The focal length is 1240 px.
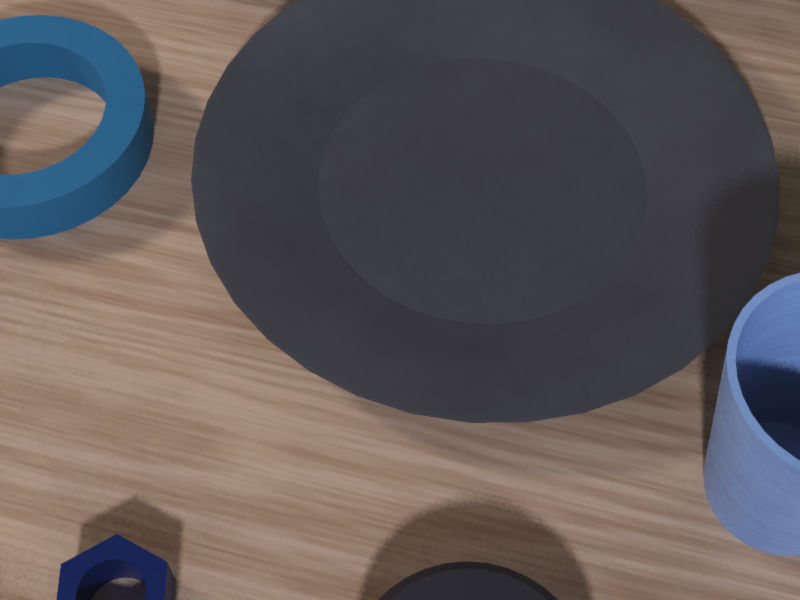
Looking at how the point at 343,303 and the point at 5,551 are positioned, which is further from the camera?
the point at 343,303

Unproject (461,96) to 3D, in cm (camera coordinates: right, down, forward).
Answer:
(2.9, -9.6, 58.2)

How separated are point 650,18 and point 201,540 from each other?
319 mm

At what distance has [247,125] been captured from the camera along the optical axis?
558 mm

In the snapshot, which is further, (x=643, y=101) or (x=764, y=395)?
(x=643, y=101)

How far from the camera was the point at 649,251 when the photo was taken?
0.54 m

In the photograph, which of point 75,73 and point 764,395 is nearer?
point 764,395

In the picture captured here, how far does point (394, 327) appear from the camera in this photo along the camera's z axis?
0.51 meters

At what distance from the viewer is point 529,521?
18.82 inches

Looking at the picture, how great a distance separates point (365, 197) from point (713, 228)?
0.15 meters

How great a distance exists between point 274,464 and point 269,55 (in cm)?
19.9

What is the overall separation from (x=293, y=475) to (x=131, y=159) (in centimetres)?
16.4

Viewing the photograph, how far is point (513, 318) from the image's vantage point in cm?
52.0

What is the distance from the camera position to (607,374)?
0.49 metres

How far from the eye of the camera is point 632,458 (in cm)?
49.2

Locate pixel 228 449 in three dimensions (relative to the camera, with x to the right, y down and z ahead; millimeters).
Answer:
(-68, 60, 493)

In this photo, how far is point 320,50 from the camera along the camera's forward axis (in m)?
0.58

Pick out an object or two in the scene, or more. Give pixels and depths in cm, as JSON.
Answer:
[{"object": "plate", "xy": [486, 199], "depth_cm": 55.2}]
